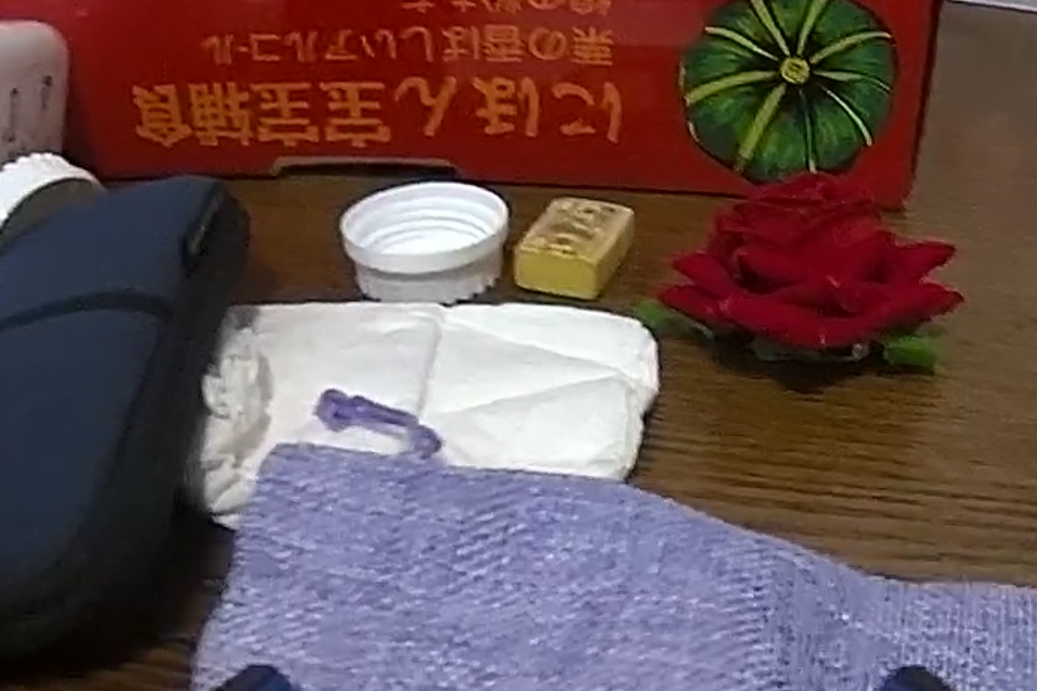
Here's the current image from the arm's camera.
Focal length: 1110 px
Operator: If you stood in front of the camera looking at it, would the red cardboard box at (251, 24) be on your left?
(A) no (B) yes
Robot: (A)
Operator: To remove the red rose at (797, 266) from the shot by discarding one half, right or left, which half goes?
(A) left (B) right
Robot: (B)
